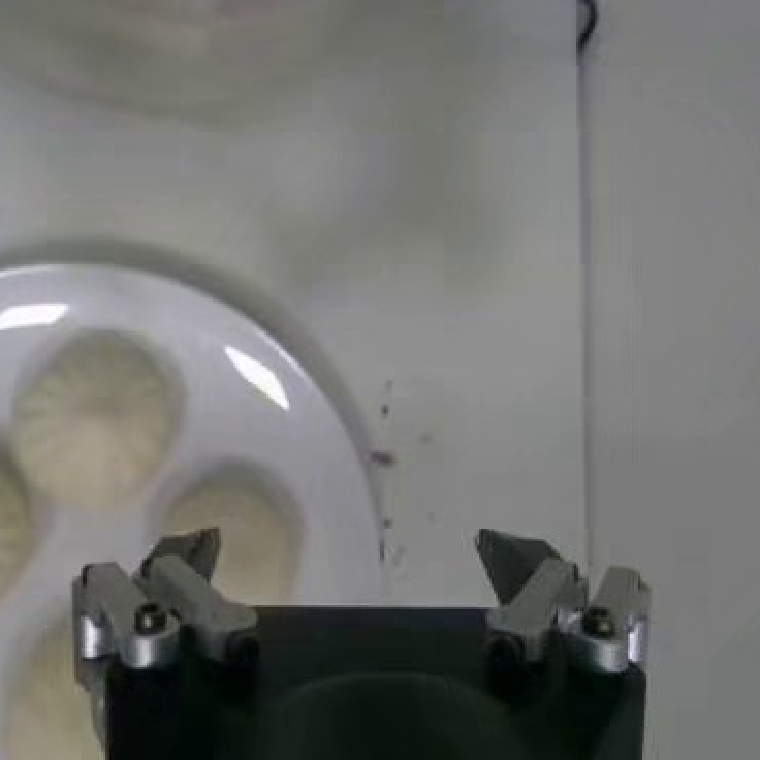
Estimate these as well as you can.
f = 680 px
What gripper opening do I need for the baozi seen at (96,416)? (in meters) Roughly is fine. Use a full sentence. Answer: A grasp on the baozi seen at (96,416) requires a jaw opening of about 0.08 m.
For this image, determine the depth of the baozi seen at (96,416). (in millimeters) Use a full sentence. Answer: The baozi seen at (96,416) sits 346 mm from the camera.
